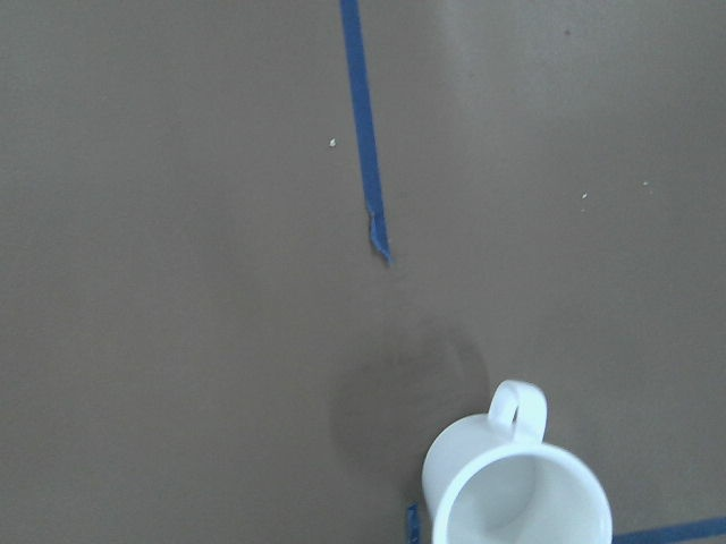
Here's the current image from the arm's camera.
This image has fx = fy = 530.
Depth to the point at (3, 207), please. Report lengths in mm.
265
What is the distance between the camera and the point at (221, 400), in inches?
10.6
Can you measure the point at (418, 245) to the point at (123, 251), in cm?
15.1
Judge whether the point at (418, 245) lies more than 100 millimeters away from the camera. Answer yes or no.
yes
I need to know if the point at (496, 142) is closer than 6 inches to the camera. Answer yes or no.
no
